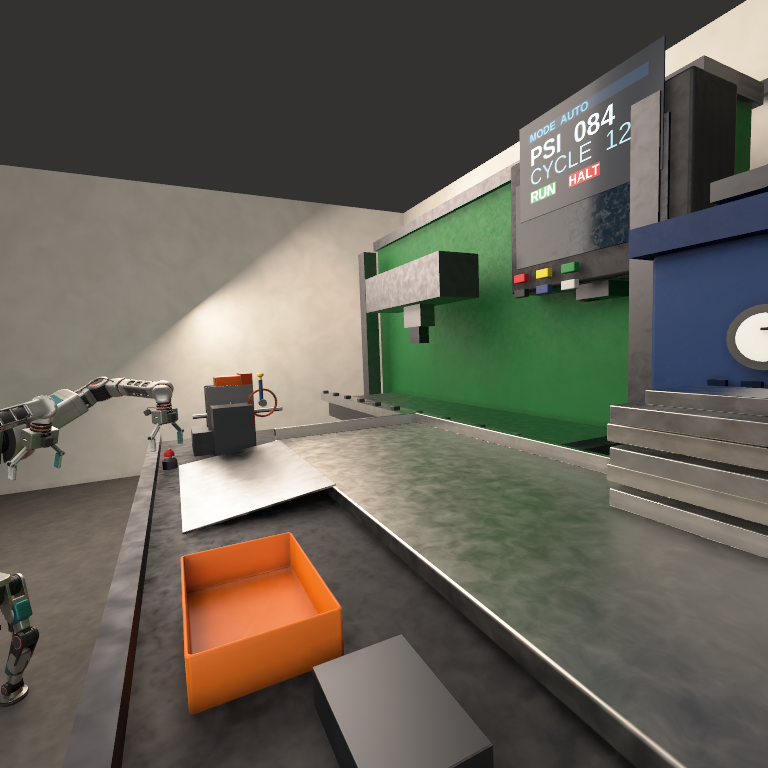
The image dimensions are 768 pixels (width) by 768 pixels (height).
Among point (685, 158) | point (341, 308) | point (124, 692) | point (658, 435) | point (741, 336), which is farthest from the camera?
point (341, 308)

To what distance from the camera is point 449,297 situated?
9.613 feet

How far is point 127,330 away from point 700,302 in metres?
5.346

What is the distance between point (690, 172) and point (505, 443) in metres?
1.369

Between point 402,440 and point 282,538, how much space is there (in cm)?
116.5

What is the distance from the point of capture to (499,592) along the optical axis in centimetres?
79.2

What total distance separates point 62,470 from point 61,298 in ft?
6.201

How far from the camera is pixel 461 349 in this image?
3667 mm

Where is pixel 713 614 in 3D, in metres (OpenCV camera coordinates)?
(0.545, 0.381, 0.707)

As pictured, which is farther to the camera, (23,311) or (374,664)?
(23,311)

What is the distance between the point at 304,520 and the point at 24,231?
16.856ft

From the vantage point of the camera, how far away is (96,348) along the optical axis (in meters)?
4.812

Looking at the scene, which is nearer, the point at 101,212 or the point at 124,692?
the point at 124,692

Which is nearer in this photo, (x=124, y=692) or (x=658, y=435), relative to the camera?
(x=124, y=692)

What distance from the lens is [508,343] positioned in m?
3.151

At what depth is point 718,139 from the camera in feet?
6.044

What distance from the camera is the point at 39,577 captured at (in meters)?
2.759

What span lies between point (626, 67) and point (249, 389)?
2406 millimetres

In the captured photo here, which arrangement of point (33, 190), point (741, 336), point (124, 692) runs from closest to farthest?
point (124, 692)
point (741, 336)
point (33, 190)

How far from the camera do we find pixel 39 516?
384.4 centimetres

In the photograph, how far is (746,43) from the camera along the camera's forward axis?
2.597 metres

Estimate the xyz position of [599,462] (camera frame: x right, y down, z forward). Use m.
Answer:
(0.750, 0.273, 1.488)

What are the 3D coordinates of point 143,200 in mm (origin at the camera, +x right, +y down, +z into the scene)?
(-2773, -2115, 4930)
